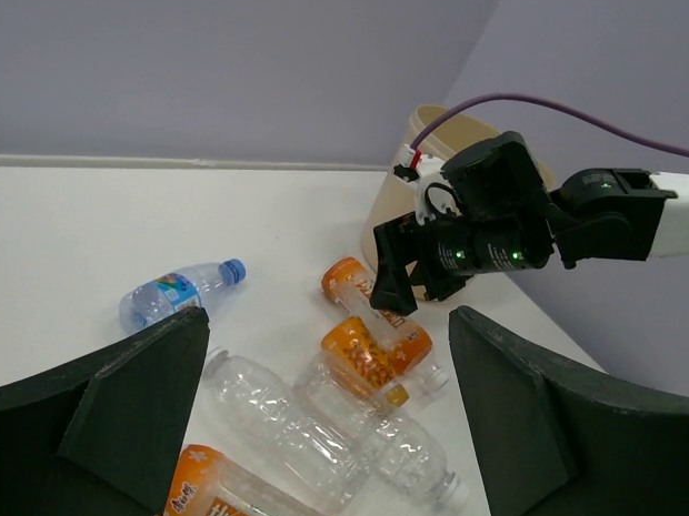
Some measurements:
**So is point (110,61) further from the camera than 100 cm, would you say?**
no

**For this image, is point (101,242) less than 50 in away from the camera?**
yes

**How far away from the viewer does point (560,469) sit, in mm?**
73 mm

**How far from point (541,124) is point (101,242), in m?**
0.804 m

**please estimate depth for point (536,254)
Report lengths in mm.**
372 mm

